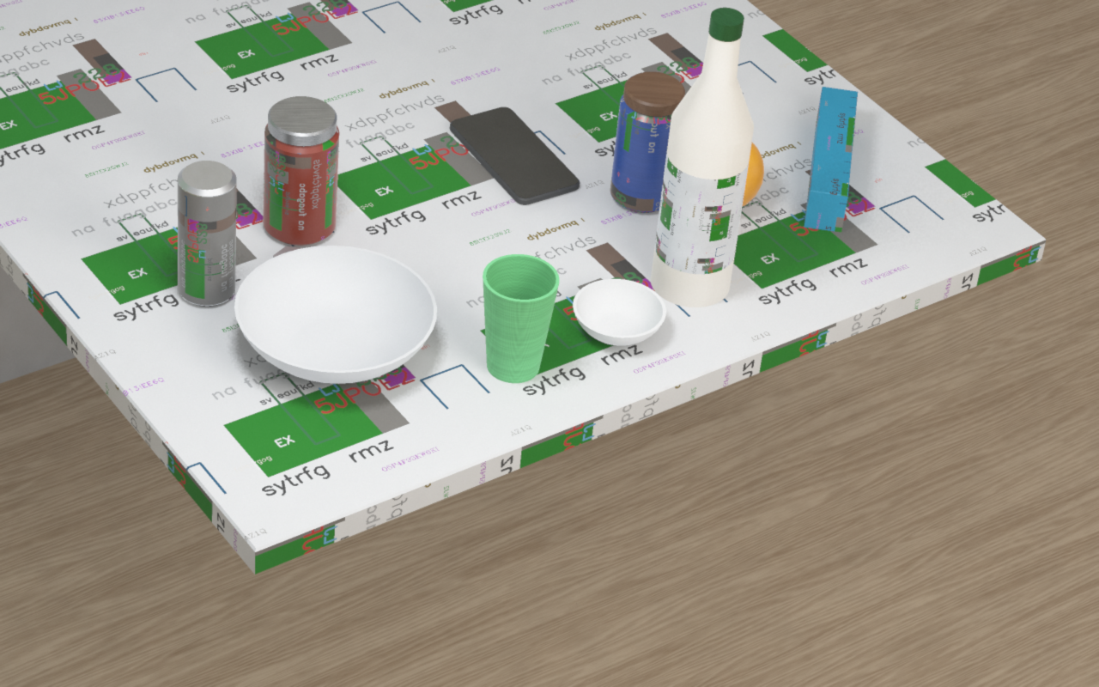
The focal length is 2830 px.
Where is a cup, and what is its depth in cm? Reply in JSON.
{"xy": [517, 314], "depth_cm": 250.7}
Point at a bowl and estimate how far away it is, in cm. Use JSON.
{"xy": [335, 313], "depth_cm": 262.0}
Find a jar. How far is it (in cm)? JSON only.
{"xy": [300, 171], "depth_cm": 263.8}
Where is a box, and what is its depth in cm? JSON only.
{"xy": [831, 160], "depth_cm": 280.0}
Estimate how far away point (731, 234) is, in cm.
263.8
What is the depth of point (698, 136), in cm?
255.7
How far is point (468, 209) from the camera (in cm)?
276.7
